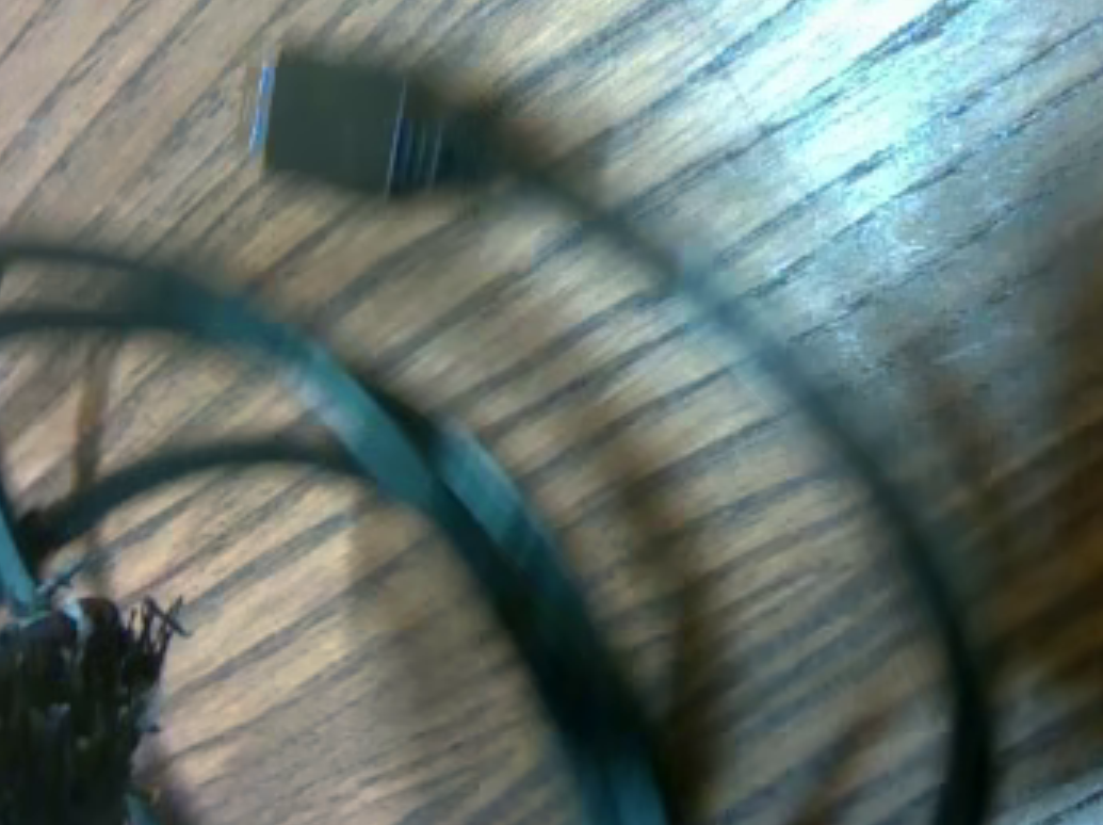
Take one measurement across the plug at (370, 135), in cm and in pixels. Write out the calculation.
Actual size: about 1.5 cm
Opposite edges: (356, 193), (386, 72)
Size in the image = sqrt((386 - 356)^2 + (193 - 72)^2) = 125 px
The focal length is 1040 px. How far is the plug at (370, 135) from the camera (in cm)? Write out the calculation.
Depth = focal length * actual size / size in the image = 1040 * 1.5 / 125 = 12.5 cm
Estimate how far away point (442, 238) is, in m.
0.123
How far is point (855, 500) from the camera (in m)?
0.109
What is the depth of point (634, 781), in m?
0.119
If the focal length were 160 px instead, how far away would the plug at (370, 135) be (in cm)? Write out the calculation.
Depth = focal length * actual size / size in the image = 160 * 1.5 / 125 = 1.9 cm
